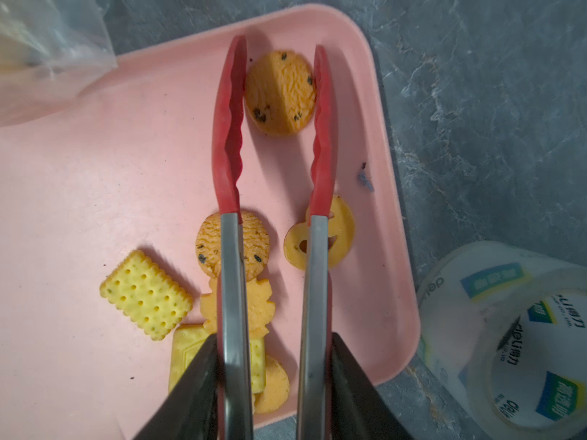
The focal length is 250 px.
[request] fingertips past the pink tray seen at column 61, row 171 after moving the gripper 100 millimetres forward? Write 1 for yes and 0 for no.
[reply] 1
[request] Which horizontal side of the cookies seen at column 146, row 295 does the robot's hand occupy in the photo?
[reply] right
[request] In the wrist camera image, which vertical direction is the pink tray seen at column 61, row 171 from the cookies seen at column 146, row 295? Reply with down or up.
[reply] up
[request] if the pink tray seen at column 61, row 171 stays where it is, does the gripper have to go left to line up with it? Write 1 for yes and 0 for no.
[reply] 1
